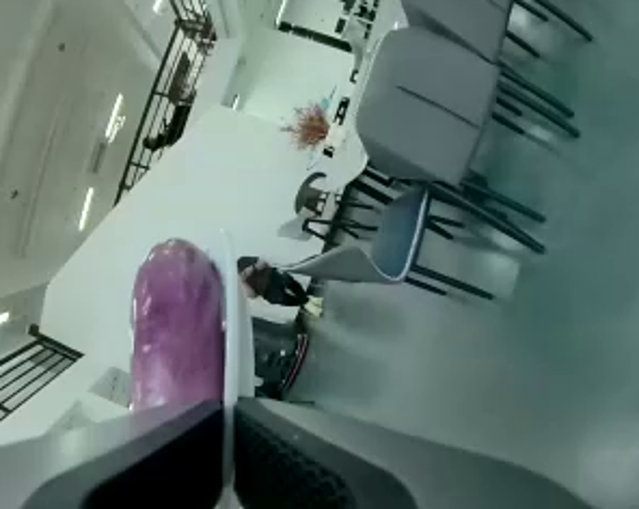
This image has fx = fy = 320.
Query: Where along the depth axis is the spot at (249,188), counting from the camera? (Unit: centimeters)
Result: 427.9 centimeters.
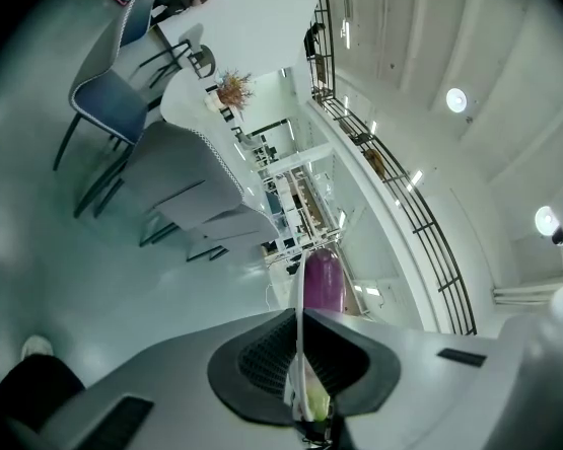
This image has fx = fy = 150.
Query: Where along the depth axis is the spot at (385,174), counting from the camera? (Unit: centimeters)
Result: 363.8 centimeters.
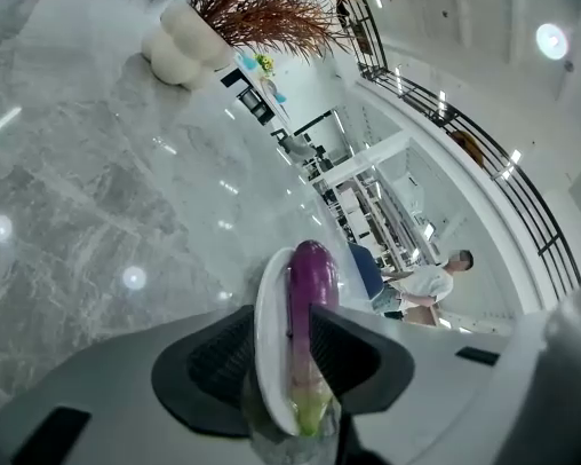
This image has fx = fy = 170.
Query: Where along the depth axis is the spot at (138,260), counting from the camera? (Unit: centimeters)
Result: 7.8 centimeters.
